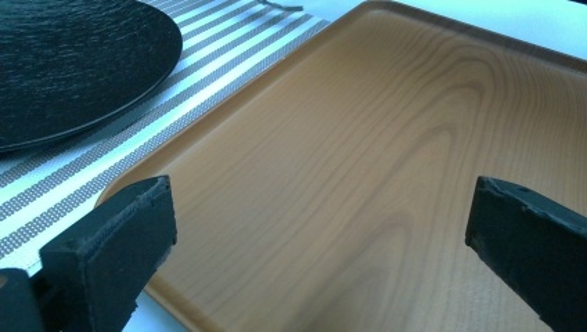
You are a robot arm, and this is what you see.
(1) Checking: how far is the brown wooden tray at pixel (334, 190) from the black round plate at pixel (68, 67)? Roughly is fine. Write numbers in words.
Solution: twenty-three centimetres
